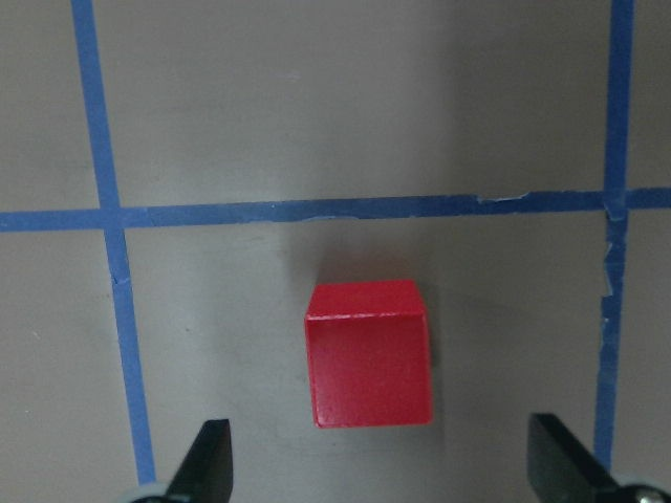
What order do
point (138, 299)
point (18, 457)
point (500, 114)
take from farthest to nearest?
point (18, 457)
point (138, 299)
point (500, 114)

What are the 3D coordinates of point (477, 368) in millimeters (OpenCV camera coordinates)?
(69, 57, 241)

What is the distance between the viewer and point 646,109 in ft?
0.703

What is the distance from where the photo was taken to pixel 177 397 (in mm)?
252

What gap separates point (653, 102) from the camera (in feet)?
0.700

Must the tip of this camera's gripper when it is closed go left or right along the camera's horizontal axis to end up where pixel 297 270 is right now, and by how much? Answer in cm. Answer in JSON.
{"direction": "left", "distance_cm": 3.2}

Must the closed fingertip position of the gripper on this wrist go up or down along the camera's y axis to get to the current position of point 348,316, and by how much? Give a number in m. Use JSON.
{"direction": "up", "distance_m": 0.033}

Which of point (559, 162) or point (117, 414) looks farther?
point (117, 414)

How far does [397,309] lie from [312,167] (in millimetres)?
80

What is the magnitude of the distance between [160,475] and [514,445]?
187mm

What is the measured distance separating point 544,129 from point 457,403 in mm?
138

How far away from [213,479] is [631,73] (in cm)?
22.8

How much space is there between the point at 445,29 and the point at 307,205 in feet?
0.323

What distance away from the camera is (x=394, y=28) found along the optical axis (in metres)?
0.213

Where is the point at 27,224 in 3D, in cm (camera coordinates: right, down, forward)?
(-15.2, -1.4, 23.8)

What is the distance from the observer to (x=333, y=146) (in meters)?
0.224

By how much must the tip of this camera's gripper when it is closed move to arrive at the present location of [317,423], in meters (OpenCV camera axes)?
(-0.021, 0.012, 0.037)

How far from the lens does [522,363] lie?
239mm

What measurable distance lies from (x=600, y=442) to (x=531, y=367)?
56 mm

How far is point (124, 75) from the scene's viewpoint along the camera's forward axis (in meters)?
0.222

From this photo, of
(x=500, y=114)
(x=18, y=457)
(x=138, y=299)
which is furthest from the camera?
(x=18, y=457)

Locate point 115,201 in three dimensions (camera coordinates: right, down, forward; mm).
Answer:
(-107, -25, 234)

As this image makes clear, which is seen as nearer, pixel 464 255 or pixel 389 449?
pixel 464 255

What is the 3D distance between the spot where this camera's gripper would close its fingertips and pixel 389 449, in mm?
103

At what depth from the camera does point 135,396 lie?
0.831 ft

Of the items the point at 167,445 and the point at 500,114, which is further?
the point at 167,445

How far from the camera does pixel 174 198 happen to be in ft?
0.761
